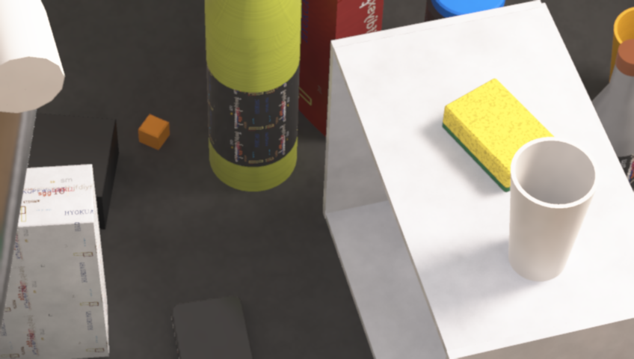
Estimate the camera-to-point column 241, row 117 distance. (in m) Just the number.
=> 1.82
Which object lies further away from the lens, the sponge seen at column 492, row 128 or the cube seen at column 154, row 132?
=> cube
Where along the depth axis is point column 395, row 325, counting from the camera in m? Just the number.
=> 1.82
